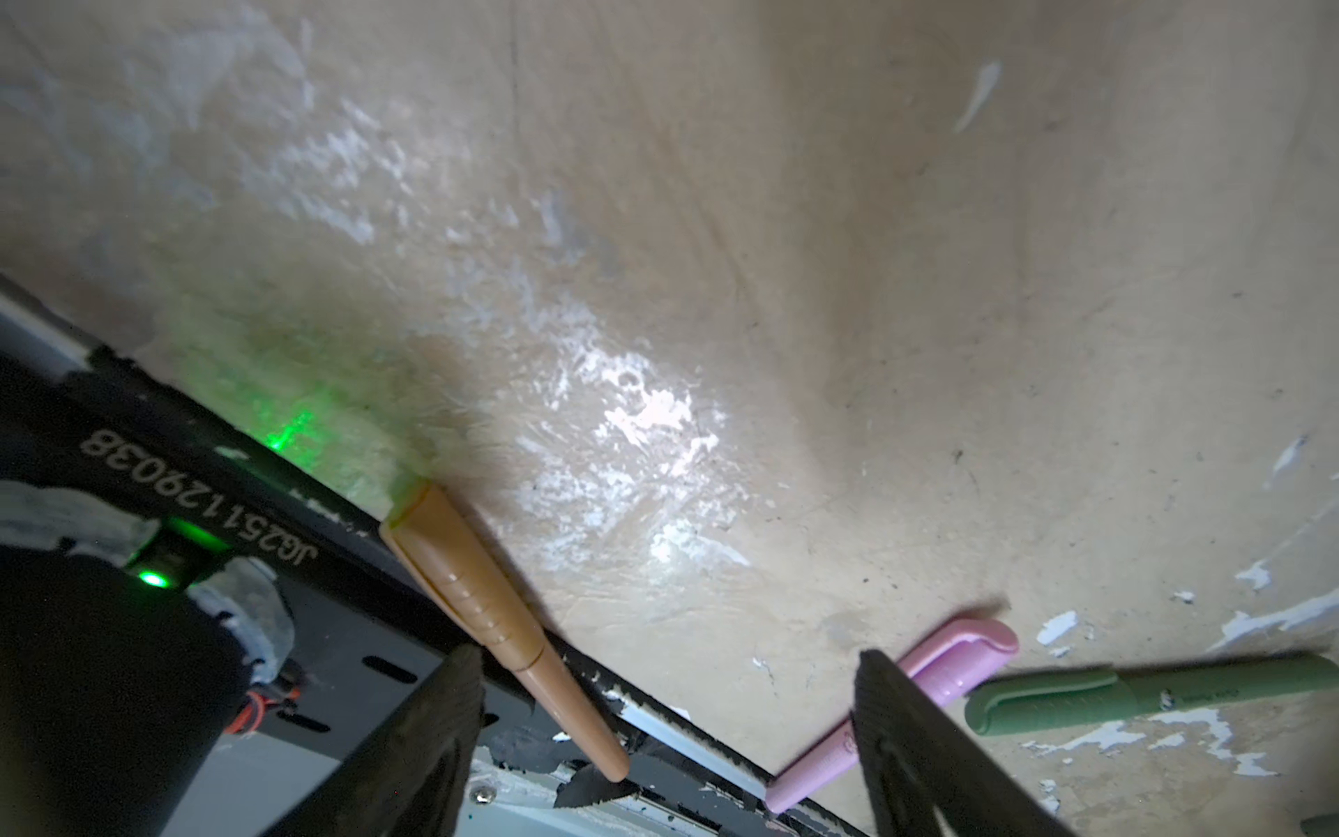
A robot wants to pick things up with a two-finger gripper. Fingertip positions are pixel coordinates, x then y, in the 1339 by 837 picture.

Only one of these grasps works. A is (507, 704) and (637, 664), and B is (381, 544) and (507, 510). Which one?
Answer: A

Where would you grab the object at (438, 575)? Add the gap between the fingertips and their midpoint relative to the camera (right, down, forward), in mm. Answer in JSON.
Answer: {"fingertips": [[501, 666], [600, 640]], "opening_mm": 33, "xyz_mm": [-35, 67, 141]}

